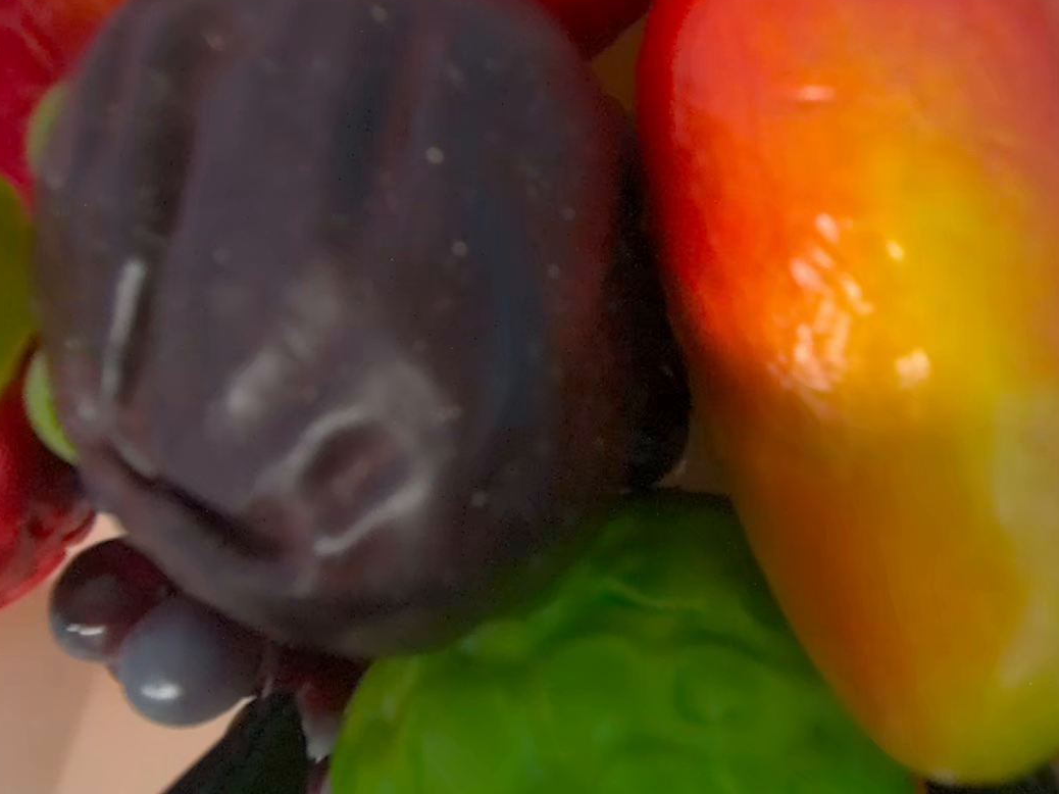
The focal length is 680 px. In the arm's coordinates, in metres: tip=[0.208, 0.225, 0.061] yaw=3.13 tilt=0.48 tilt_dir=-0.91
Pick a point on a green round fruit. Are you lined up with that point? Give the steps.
Green round fruit: pixel (616, 789)
Spot straight below the gripper: (606, 725)
Error right in the image ≈ 0.010 m
Error up in the image ≈ 0.012 m (measured parallel to the ground, though from here the point appears below the landing spot)
Image right, in the arm's axes = (cos(yaw), sin(yaw)) = (cos(3.13), sin(3.13)) = (-1.000, 0.012)
Image up, in the arm's axes = (-sin(yaw), cos(yaw)) = (-0.012, -1.000)
Move = error right × image right + error up × image up = 0.010 × (-1.000, 0.012) + 0.012 × (-0.012, -1.000) = (-0.010, -0.012) m
Goal = tip + move = (0.208, 0.225) + (-0.010, -0.012) = (0.198, 0.213) m
Distance to move = √((-0.010)² + (-0.012)²) = 0.016 m
Lined up (within 0.02 m)? 0.016 < 0.02, so yes
